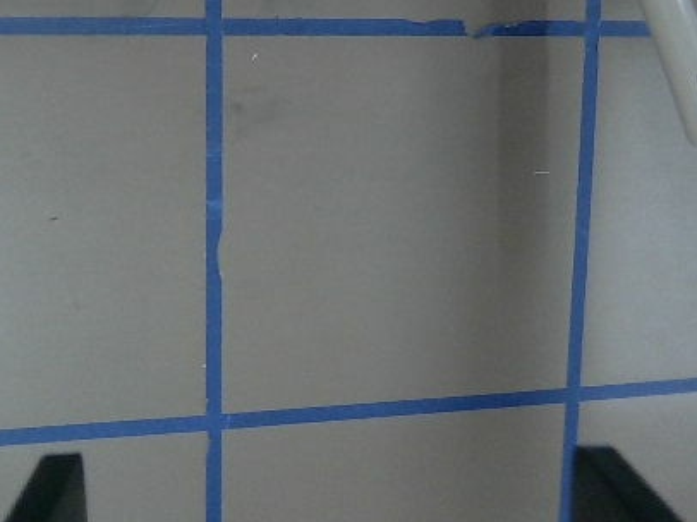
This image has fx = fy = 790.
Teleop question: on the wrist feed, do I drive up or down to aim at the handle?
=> up
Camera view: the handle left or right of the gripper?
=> right
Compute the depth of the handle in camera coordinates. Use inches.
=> 16.7
